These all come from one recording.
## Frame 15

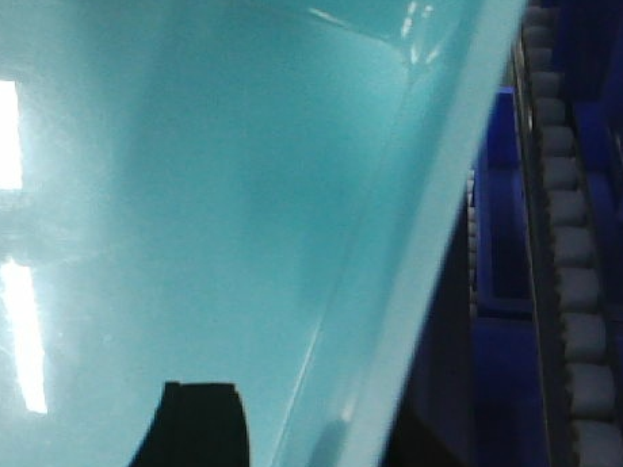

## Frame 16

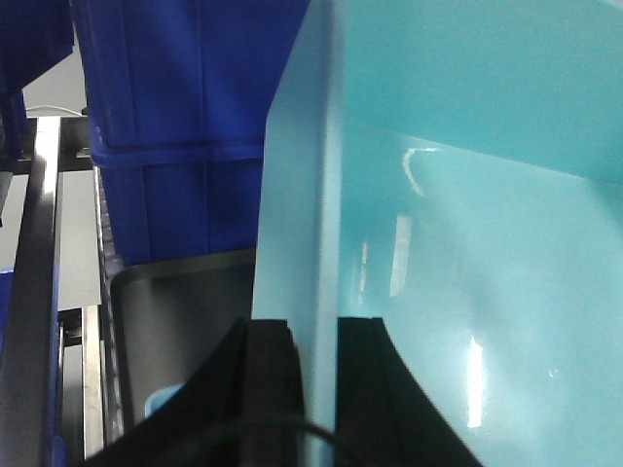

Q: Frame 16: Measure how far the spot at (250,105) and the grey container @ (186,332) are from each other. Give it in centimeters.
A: Approximately 25.2 centimetres.
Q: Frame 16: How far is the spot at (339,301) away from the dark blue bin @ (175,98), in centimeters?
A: Approximately 32.4 centimetres.
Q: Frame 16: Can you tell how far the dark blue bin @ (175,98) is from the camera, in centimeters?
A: Approximately 47.6 centimetres.
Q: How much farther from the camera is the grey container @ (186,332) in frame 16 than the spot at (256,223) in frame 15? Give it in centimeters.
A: 32.3 centimetres.
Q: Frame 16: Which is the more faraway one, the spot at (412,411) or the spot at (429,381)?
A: The spot at (429,381).
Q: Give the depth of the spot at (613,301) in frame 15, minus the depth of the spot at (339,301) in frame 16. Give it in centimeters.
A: 19.8 centimetres.
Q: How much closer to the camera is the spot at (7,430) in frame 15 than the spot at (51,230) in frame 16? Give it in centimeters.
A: 37.8 centimetres.
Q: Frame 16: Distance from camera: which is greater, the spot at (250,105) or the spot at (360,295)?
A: The spot at (250,105).
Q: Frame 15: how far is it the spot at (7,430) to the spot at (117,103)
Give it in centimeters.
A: Approximately 9.7 centimetres.
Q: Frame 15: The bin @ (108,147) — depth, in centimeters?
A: Approximately 19.2 centimetres.
